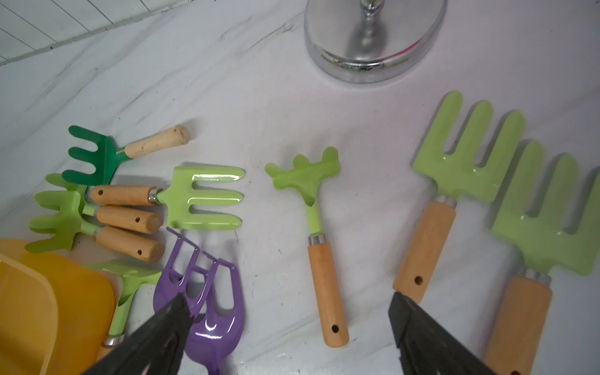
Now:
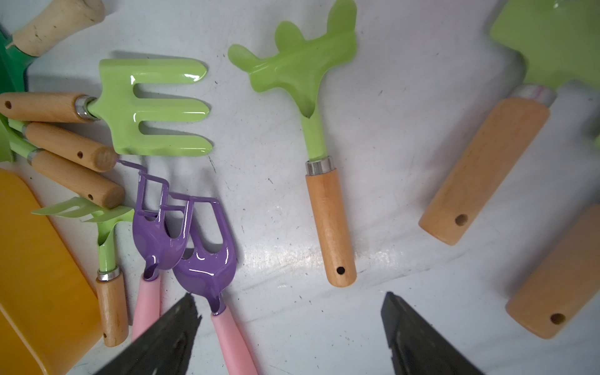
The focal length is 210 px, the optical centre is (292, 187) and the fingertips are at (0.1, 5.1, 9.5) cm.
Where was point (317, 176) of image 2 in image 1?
[315, 246]
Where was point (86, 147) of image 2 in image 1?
[144, 214]
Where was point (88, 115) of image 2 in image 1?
[155, 200]
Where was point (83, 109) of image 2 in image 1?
[153, 195]
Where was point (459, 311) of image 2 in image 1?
out of view
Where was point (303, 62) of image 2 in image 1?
[308, 174]
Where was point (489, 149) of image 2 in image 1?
[426, 231]
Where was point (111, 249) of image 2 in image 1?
[126, 312]
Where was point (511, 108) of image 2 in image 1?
[434, 207]
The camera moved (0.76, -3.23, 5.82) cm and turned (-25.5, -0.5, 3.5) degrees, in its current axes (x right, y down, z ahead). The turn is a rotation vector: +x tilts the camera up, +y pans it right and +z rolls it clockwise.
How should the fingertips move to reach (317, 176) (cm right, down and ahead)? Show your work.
In image 1: (315, 246)
Lens distortion: small, but non-square pixels can throw off triangulation
Estimated depth ≈ 13.8 cm
Right of the camera = (x − centre x) × depth / focal length = (317 − 292) × 13.8 / 210 = 1.6 cm
Down from the camera = (y − centre y) × depth / focal length = (176 − 187) × 13.8 / 210 = -0.7 cm
Offset = (right, down, depth) − fingertips = (1.6, -0.7, 13.8) − (0.1, 5.1, 9.5) = (1.5, -5.8, 4.3) cm
Between the fingers? no
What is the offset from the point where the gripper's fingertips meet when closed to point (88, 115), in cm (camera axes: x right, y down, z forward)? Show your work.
In image 1: (155, 200)
Lens distortion: small
Without the rotation = (155, 200) rotated by (25.5, 0.5, -3.5) degrees = (147, 112)
Parallax in x = 147 − 88 = 59 px
Pixels from centre = 147 − 292 = -145 px
Depth = (focal length × move right − pixels from centre × move ahead) / parallax = (210 × 0.76 − (-145) × 5.82) / 59 = (159.6 − (-843.9)) / 59 = 1003.5 / 59 = 17.0 cm
Right of the camera ≈ -16.5 cm
Down from the camera ≈ -5.4 cm
Offset = (right, down, depth) − fingertips = (-16.5, -5.4, 17.0) − (0.1, 5.1, 9.5) = (-16.6, -10.5, 7.5) cm
Between the fingers? no
